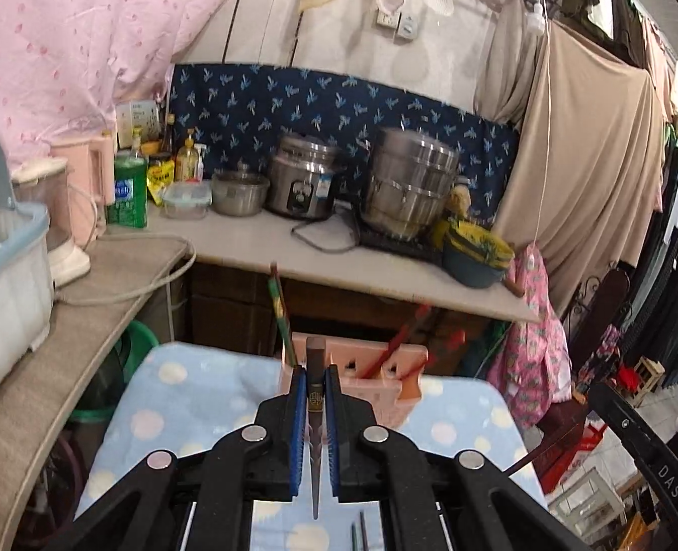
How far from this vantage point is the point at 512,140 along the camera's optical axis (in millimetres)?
1095

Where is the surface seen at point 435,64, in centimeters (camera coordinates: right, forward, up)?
(43.6, 106.9, 91.8)

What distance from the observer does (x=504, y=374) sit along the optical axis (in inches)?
38.56

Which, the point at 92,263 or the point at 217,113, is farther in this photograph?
the point at 217,113

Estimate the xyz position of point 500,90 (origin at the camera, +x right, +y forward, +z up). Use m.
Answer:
(0.708, 1.028, 0.802)

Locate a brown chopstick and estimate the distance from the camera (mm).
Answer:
[314, 369], 114 mm

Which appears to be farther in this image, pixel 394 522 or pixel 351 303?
pixel 351 303

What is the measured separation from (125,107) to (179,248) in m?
0.658

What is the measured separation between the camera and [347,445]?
7.4 cm

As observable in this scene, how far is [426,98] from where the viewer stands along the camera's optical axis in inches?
41.04

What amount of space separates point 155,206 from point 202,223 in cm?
21.5

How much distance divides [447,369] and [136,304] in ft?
3.491

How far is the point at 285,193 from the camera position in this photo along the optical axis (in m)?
0.945

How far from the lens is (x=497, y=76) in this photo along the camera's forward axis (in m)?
1.010

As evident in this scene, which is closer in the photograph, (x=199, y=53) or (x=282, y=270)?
(x=282, y=270)

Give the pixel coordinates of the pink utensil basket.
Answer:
(402,394)

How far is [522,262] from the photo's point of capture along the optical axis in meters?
1.123

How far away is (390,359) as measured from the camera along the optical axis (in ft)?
1.319

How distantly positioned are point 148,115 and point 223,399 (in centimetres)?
108.6
